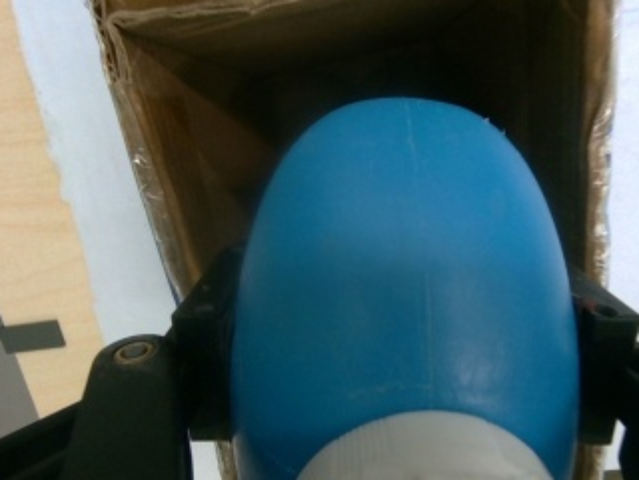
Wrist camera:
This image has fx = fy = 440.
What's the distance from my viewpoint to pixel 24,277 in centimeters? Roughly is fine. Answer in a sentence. In this image, the depth of pixel 24,277 is roughly 31 cm.
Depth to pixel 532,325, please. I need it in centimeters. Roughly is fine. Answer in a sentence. The camera is separated from pixel 532,325 by 7 cm.
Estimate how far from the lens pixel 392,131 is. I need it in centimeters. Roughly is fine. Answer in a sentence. The depth at pixel 392,131 is 8 cm.
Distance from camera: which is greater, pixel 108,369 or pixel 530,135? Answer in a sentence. For pixel 108,369 versus pixel 530,135, the deeper object is pixel 530,135.
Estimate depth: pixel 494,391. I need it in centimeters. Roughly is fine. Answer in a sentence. From the look of it, pixel 494,391 is 6 cm from the camera.
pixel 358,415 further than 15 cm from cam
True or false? false
